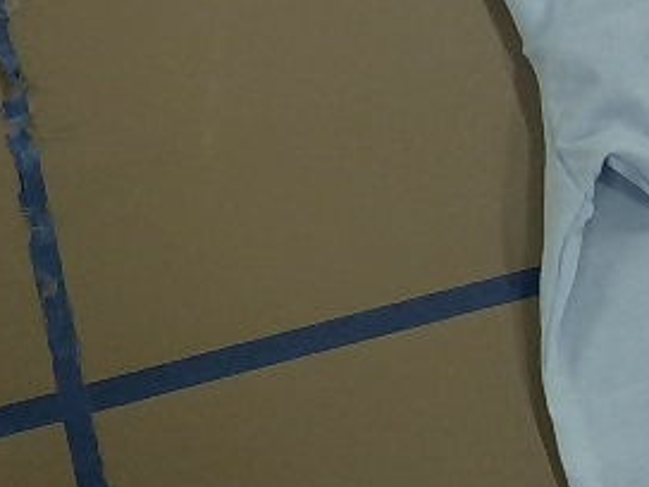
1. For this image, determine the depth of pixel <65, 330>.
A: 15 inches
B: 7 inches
A
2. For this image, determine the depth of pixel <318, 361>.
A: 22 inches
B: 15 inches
B
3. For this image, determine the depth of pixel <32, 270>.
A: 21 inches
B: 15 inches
B
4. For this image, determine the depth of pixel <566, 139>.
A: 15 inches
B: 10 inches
A
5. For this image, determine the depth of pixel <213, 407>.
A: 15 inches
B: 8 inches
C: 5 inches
A
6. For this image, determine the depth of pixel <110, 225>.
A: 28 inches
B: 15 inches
B
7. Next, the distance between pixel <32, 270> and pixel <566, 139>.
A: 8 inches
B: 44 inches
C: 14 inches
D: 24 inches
A
